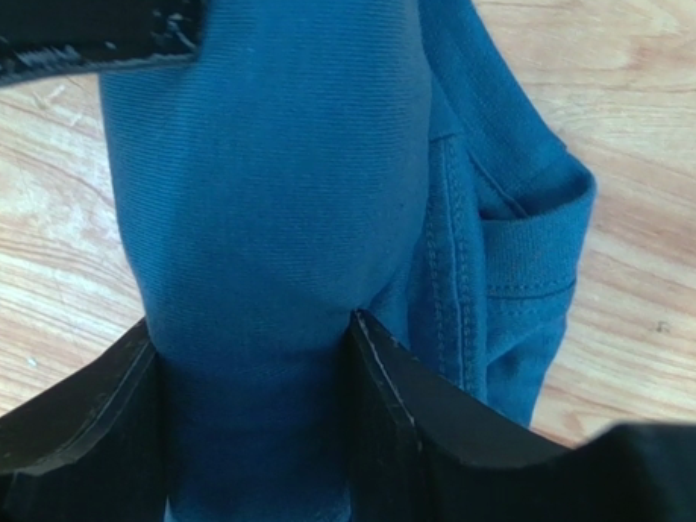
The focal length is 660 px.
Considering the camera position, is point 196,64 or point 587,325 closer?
point 196,64

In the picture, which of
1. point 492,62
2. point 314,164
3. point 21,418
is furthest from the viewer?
point 492,62

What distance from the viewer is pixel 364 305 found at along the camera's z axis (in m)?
0.124

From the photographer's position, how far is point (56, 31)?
0.243 feet

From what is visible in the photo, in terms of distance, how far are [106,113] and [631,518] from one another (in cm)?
9.8

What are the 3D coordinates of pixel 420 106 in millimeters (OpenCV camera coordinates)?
(12, -27, 115)

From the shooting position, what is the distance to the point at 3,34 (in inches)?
2.69

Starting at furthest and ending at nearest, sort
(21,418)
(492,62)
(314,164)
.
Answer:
(492,62) > (314,164) > (21,418)

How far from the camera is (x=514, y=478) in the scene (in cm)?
4.6

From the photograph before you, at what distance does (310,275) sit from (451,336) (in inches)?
1.80

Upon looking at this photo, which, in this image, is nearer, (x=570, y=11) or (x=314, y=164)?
(x=314, y=164)

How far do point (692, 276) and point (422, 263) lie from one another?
0.068m

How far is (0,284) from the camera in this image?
0.164m

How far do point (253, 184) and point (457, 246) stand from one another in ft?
0.184

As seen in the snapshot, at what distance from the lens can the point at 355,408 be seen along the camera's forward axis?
0.109 meters

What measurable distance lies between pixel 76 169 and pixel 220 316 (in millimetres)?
73

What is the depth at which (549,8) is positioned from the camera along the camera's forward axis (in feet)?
0.491

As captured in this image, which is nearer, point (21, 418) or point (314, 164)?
point (21, 418)

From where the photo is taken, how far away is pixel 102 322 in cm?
16.6

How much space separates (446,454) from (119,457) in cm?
4.1

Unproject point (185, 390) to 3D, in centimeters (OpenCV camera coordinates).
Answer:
(-2.9, 2.3, 11.5)

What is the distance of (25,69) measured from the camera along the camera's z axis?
0.233 feet

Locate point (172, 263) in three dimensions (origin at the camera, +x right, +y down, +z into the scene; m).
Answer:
(-0.030, 0.000, 0.107)
